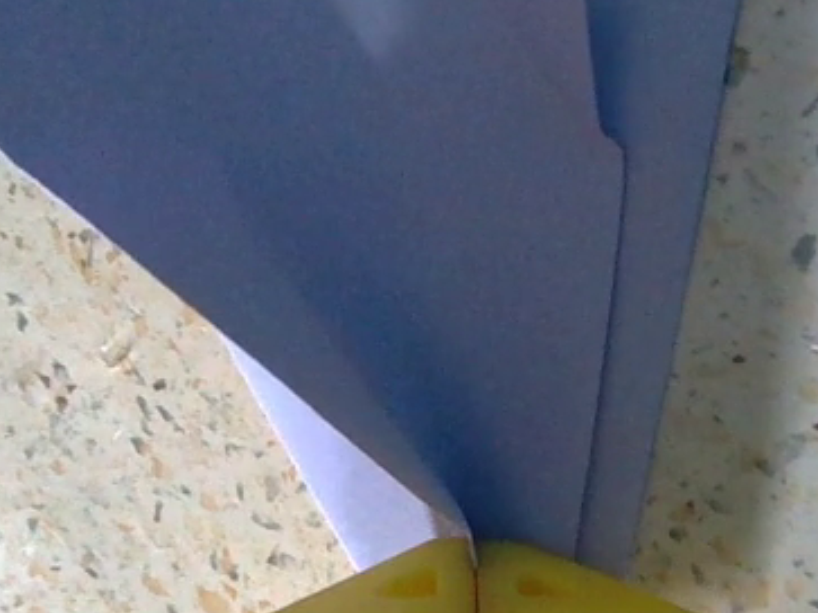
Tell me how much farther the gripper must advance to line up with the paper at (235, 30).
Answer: 0.032 metres
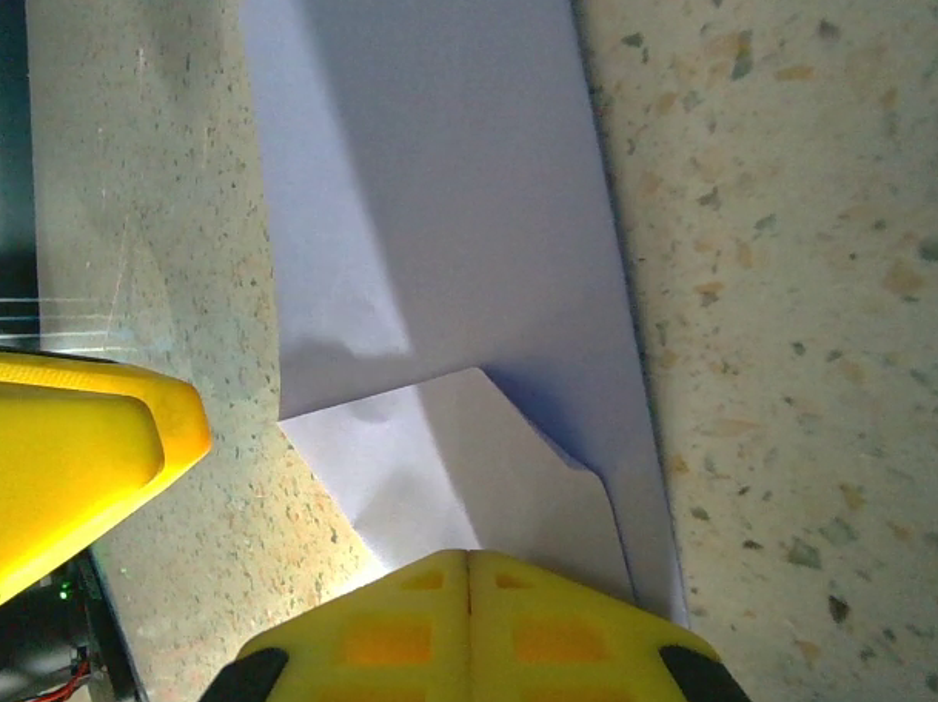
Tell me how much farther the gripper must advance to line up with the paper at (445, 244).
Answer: 0.031 metres
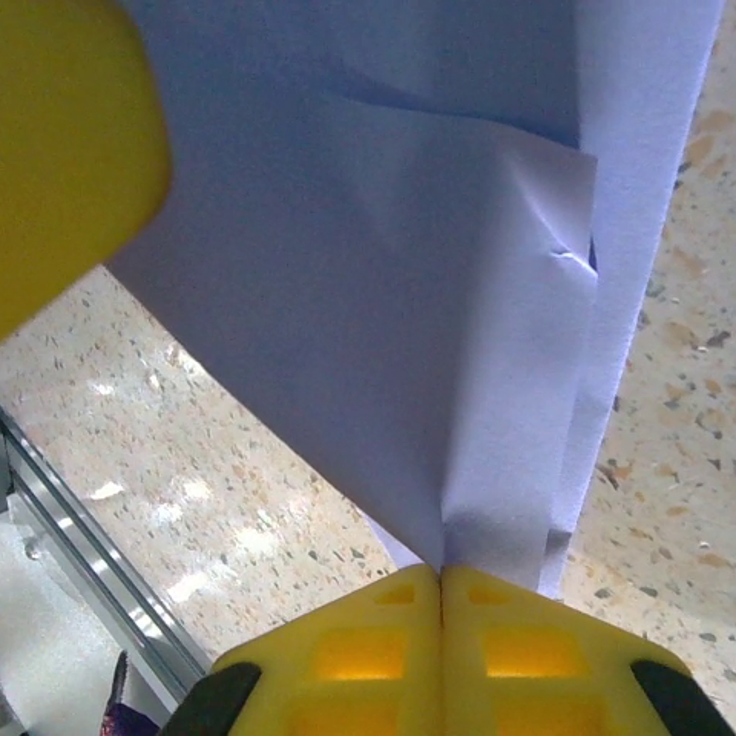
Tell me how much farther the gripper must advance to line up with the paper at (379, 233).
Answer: 0.030 metres
